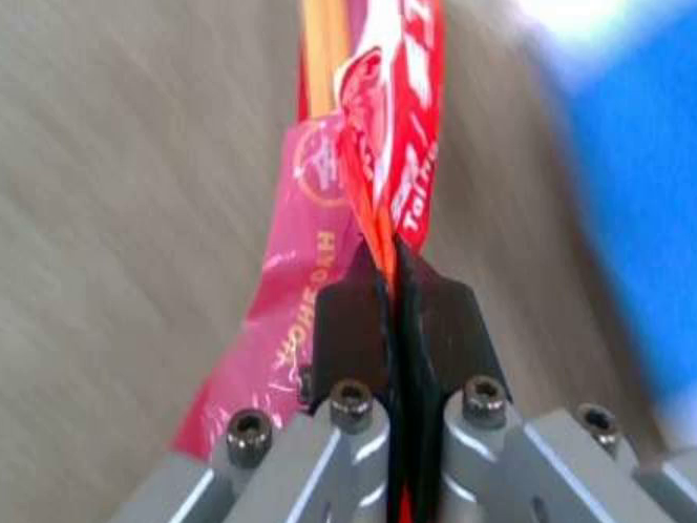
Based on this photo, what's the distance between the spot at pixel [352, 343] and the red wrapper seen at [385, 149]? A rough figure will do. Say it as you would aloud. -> Two inches.
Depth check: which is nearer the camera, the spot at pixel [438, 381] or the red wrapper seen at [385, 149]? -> The spot at pixel [438, 381].
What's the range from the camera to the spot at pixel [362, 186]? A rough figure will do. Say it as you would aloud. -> Five inches.
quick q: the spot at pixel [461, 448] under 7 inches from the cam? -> Yes.
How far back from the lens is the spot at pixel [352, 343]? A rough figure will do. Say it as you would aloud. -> Four inches.
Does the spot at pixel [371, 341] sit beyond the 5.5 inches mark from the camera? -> No.
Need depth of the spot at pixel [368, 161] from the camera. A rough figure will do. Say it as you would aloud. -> Five inches.
